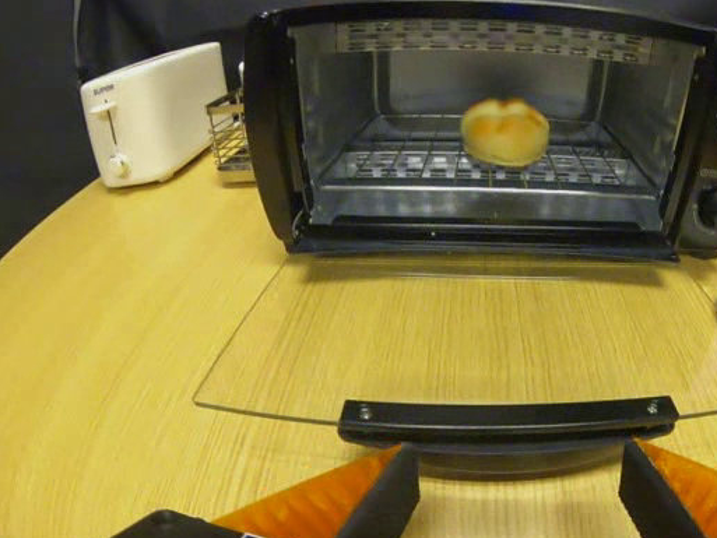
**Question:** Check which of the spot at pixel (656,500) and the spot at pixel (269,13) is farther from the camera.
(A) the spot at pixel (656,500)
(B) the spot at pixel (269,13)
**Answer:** B

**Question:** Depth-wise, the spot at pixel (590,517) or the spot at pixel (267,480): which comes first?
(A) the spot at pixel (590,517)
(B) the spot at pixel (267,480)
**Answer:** A

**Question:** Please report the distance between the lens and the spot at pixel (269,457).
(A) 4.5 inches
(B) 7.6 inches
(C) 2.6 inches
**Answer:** B

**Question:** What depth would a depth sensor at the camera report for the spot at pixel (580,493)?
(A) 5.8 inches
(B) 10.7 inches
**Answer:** A

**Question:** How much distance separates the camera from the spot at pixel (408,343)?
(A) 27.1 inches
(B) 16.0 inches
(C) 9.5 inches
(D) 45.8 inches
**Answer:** C

